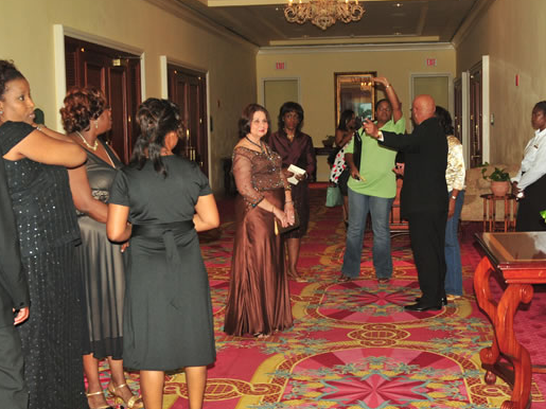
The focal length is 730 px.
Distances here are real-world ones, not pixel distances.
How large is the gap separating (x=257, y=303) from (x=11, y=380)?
9.16 ft

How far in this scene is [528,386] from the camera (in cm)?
334

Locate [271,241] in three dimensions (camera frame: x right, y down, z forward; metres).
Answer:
(-0.01, 0.26, 5.10)

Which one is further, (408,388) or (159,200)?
(408,388)

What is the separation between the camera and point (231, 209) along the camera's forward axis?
1359 centimetres

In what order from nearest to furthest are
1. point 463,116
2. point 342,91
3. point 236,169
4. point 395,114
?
point 236,169 < point 395,114 < point 463,116 < point 342,91

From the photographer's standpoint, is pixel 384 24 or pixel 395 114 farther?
pixel 384 24

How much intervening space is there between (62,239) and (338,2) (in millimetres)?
8373

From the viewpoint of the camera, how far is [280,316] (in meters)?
5.22

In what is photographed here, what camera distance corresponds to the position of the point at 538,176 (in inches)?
233

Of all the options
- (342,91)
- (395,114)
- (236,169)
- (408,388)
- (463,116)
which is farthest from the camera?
(342,91)

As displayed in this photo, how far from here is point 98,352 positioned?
3692 mm

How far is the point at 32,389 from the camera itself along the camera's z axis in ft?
10.4

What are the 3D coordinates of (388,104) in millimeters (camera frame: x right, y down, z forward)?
(1088, -942, 6851)

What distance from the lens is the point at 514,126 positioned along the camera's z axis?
9216 mm

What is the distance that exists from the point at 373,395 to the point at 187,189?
162cm

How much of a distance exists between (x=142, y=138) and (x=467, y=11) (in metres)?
11.7

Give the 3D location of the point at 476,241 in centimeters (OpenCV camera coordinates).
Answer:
(112, 20, 397)

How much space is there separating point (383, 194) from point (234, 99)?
10.5m

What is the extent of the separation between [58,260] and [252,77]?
1585 cm

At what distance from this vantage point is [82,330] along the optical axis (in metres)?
3.45

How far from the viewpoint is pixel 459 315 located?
218 inches

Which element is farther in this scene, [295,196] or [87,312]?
[295,196]
